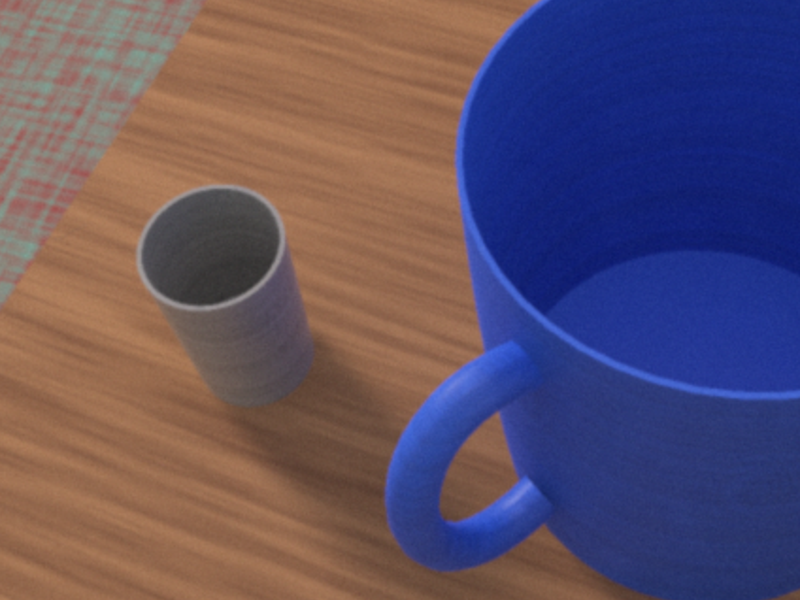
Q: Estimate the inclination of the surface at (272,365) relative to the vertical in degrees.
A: 2
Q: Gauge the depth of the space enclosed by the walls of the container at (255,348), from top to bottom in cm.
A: 4.3
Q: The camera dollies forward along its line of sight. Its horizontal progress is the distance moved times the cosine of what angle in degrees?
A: 58
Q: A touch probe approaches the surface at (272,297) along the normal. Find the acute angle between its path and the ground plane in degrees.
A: 2
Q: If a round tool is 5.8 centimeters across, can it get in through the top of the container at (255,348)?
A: no
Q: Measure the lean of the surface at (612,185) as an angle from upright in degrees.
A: 3
